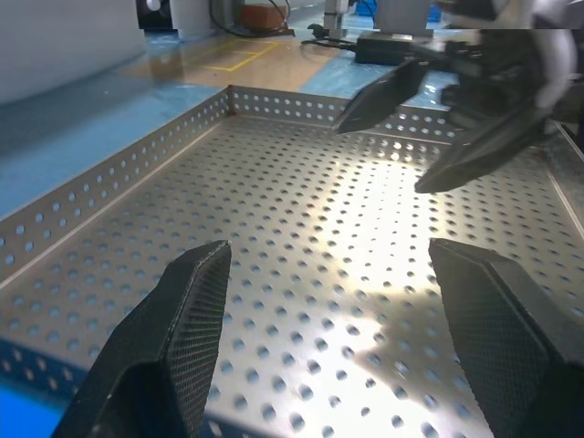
Q1. closer to camera: the spot at (161, 194) or the spot at (257, 116)? Use a full sentence.
A1. The nearer to the camera, of the spot at (161, 194) and the spot at (257, 116), is the spot at (161, 194).

Q2. Quick one: the spot at (386, 307) or the spot at (319, 101), which is farther out from the camera? Use a full sentence.
A2. Comparing the spot at (319, 101) with the spot at (386, 307), the object at greater depth is the spot at (319, 101).

Q3. depth of the spot at (568, 164)
Use a full sentence.
A3. As far as I can tell, the spot at (568, 164) is 13.5 in from the camera.

